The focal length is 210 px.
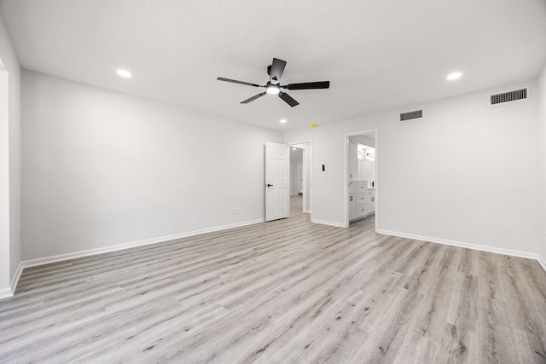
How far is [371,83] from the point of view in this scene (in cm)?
315

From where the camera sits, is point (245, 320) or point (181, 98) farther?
point (181, 98)

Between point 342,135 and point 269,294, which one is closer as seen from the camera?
point 269,294

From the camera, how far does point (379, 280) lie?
242cm

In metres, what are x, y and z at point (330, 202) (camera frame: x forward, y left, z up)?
(5.37, -1.47, -0.52)

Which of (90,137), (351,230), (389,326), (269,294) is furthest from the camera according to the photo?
(351,230)

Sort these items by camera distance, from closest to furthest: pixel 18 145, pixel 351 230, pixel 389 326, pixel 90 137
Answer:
pixel 389 326 → pixel 18 145 → pixel 90 137 → pixel 351 230

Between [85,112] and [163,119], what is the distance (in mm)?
1111

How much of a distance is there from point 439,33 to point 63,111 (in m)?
4.83

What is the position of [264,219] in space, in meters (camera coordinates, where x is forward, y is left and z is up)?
(5.81, 0.22, -1.03)

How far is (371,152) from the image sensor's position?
7.30 metres

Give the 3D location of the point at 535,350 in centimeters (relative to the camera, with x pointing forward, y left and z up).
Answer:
(141, -175, -113)

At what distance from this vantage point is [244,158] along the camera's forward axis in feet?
17.6

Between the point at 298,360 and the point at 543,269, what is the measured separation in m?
3.55

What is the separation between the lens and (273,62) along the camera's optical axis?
228cm

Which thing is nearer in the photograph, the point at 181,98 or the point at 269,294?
the point at 269,294

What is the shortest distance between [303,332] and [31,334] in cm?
203

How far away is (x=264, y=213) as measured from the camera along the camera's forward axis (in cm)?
583

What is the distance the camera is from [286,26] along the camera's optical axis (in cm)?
200

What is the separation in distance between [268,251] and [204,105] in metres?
3.02

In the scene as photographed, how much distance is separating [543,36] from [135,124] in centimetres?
540

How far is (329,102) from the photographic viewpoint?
3.95 meters

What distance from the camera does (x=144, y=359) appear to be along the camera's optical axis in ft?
4.42
